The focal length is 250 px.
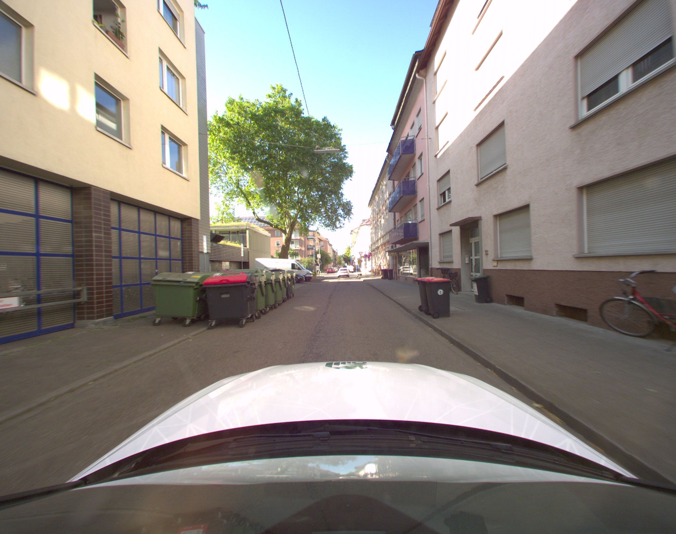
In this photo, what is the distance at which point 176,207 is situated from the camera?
389 inches

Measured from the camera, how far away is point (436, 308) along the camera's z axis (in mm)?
6916

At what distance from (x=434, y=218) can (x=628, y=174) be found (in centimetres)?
917

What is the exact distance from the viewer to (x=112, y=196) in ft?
24.4

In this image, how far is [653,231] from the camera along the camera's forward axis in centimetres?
419

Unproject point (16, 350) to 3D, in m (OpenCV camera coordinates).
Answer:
(-6.32, 1.61, 4.89)

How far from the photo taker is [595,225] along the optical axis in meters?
5.16

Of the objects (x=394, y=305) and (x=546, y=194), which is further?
(x=394, y=305)

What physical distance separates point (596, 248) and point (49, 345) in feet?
37.2

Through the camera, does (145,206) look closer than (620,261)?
No

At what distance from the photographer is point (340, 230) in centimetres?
4036

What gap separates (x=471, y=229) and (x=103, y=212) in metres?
12.2

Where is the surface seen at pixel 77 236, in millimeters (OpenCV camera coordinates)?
(-6979, -754, 6647)

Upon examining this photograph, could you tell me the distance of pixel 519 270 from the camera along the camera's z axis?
7.20m

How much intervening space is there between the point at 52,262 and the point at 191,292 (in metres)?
3.10

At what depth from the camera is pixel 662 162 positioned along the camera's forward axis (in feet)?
13.3

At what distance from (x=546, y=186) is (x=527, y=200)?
0.64 meters

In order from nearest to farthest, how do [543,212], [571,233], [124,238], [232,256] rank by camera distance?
[571,233]
[543,212]
[124,238]
[232,256]

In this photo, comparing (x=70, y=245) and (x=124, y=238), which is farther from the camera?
(x=124, y=238)

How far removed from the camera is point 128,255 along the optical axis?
27.0ft

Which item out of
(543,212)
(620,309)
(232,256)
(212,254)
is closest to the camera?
(620,309)

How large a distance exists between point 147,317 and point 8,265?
328 cm

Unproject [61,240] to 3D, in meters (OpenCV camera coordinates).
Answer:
(-7.07, -0.63, 6.36)
